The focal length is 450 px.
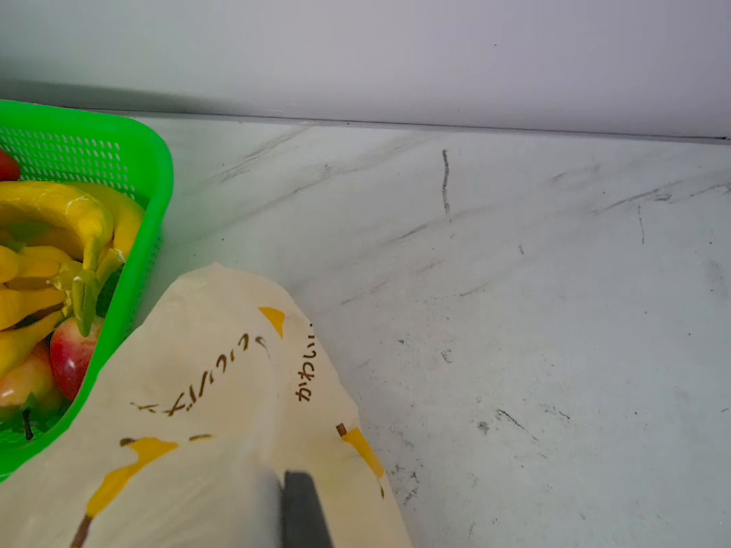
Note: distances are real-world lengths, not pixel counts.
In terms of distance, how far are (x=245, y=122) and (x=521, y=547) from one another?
426 mm

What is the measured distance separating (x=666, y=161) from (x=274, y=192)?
38.2 centimetres

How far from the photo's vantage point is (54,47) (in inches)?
15.77

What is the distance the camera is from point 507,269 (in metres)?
0.44

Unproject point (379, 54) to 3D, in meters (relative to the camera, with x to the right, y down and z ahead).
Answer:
(0.011, -0.195, 0.426)

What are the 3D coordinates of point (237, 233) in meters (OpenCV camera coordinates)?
(-0.125, -0.037, 0.422)

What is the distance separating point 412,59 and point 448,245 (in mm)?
168

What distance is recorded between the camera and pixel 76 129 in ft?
1.12

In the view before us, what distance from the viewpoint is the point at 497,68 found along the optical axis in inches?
17.56

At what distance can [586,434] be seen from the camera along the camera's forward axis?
1.290 ft

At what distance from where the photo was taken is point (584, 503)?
14.76 inches

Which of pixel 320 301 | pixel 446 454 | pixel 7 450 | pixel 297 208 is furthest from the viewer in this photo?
pixel 297 208

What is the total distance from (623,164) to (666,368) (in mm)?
185

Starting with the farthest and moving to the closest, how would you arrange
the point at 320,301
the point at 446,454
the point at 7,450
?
the point at 320,301, the point at 446,454, the point at 7,450

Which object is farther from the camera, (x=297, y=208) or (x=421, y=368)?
(x=297, y=208)

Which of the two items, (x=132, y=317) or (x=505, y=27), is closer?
(x=132, y=317)

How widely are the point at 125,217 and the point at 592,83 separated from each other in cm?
44.6

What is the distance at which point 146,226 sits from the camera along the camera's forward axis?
1.025 ft

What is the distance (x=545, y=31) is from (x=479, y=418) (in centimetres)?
30.9

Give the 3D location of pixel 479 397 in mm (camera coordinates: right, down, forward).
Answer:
(85, 90, 393)

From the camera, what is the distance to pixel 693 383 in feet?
1.37

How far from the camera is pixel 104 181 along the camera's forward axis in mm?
389

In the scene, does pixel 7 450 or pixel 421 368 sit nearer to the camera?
pixel 7 450
